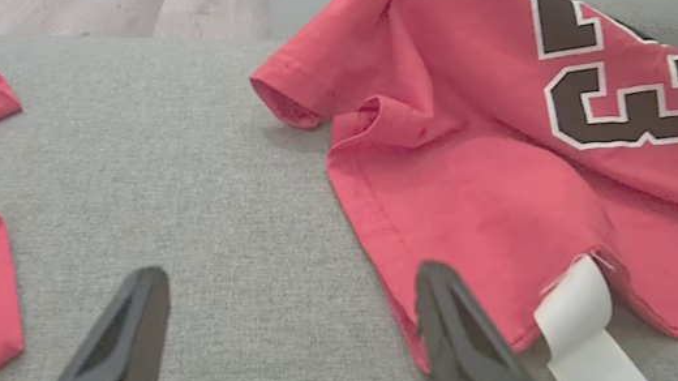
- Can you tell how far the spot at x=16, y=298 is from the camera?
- 8.6 inches or so.
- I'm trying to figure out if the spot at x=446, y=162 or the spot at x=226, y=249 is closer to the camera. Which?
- It's the spot at x=226, y=249.
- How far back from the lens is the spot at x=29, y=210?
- Maybe 10.3 inches.
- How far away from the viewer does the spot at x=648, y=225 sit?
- 11.3 inches or so.
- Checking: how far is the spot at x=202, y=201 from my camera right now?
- About 10.9 inches.
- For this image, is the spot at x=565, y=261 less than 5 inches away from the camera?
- nope
